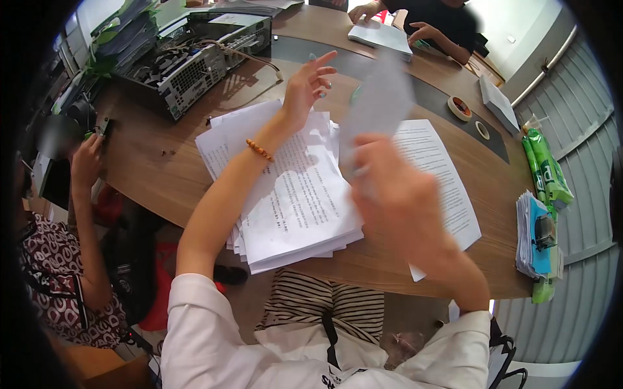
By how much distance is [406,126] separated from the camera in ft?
1.257

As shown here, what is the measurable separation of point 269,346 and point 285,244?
313mm

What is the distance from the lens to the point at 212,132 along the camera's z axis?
0.250 meters

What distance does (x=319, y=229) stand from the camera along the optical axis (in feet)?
0.789

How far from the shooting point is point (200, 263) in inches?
7.48

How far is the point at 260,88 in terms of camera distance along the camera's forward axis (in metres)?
0.363

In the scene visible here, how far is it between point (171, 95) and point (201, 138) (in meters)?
0.136

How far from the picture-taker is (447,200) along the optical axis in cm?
33.7

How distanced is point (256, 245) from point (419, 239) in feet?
0.591

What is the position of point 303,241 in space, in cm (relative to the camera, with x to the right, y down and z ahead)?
(-1.9, 5.2, 23.2)

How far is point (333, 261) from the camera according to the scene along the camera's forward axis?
0.909 feet

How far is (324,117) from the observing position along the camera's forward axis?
1.062ft

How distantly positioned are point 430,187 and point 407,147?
0.264m

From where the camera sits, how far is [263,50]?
400 mm

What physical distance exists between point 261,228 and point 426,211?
0.627 feet

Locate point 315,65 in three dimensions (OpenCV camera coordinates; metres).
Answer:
(-0.007, -0.183, 0.235)

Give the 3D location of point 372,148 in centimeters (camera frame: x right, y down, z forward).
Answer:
(3.9, -3.6, 14.4)

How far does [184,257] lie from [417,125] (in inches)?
19.22
